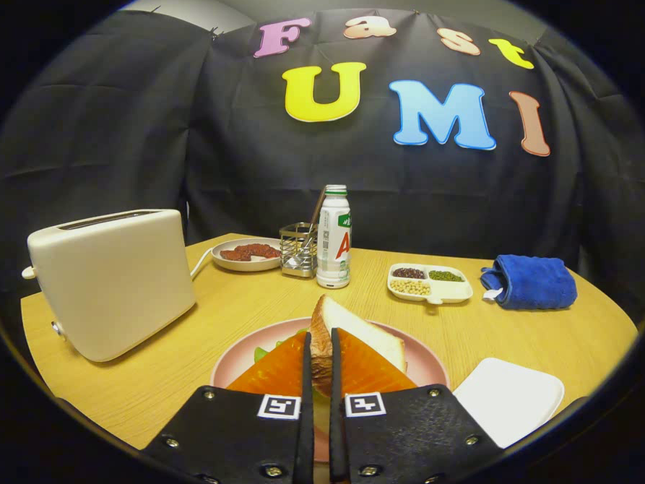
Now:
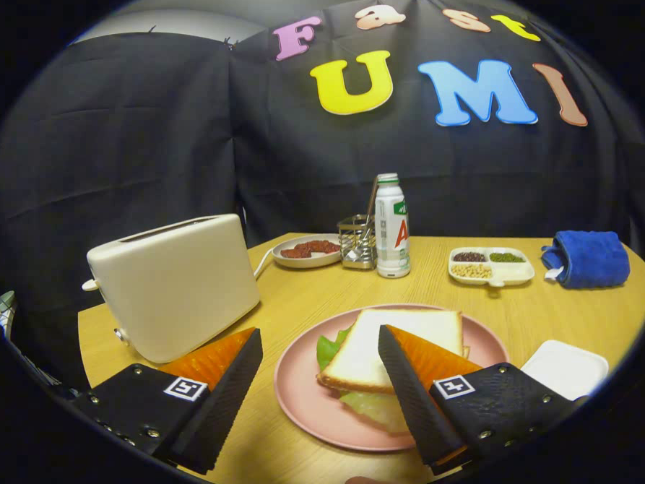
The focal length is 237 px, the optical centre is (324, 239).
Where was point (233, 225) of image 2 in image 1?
[173, 220]
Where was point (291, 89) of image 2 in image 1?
[260, 88]
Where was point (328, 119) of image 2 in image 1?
[288, 124]
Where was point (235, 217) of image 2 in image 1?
[176, 212]
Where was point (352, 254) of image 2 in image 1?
[292, 261]
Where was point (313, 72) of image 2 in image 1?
[285, 74]
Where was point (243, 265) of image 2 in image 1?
[180, 263]
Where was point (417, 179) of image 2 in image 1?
[365, 193]
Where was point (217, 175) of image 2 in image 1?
[166, 167]
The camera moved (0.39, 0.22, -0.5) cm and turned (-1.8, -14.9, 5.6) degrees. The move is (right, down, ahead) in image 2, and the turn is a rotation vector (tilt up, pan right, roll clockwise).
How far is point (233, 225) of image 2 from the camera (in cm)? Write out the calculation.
In image 1: (173, 220)
Lens distortion: too large to triangulate
Depth ≈ 29.8 cm
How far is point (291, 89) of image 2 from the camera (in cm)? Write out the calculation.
In image 1: (260, 88)
Lens distortion: too large to triangulate
Depth ≈ 77.2 cm
